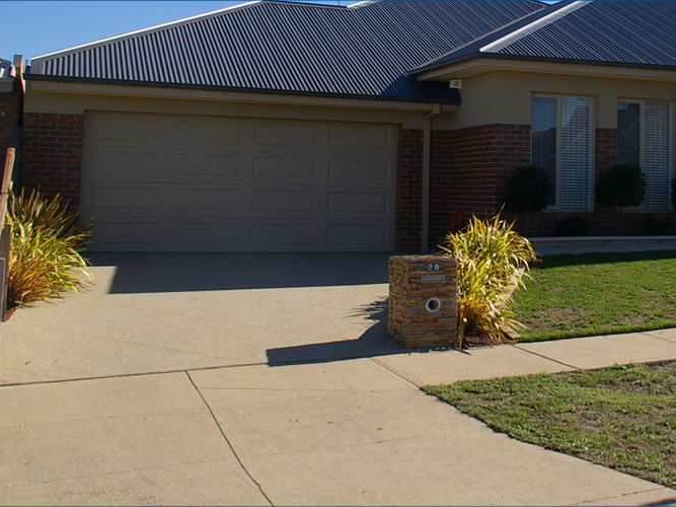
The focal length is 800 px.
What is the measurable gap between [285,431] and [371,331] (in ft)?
10.9

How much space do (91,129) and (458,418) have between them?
1004 centimetres

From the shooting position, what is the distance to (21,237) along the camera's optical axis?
9991 mm

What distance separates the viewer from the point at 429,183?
1538cm

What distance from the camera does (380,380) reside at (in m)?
6.96

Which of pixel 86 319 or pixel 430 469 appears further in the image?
pixel 86 319

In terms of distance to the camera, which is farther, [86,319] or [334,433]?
[86,319]

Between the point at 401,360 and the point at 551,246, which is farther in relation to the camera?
the point at 551,246

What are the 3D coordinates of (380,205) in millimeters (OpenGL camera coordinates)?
(815, 921, -15280)

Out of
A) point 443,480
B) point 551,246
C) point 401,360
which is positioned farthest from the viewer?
point 551,246

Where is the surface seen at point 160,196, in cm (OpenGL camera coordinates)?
(-313, 101, -1414)

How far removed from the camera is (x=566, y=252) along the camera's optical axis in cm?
1262

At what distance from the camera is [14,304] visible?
9.45 meters

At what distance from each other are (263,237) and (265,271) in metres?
2.28

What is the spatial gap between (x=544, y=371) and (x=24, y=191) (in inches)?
386

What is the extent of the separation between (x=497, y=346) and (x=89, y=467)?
15.2 ft

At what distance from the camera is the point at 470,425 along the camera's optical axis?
5.78 meters

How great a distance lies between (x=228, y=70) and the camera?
14.4m

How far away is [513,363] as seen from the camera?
7.53 m

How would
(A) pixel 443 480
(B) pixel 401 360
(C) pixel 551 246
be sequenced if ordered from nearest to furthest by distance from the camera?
(A) pixel 443 480
(B) pixel 401 360
(C) pixel 551 246

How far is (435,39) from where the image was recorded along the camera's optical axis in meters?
17.4

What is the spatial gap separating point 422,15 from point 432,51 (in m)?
2.28

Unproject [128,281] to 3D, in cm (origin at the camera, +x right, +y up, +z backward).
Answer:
(-294, -39, -1126)
